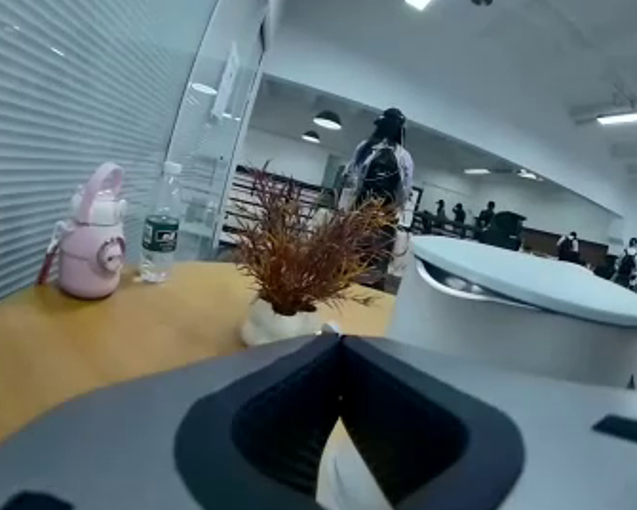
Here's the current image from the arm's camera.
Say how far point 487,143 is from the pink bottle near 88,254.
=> 4.44m
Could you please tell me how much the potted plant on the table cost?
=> I'm sorry, but I can't tell the plant's price from the photo.
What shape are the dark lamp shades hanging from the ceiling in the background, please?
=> Dome-shaped.
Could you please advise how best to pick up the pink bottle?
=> Lift it by its top handle.
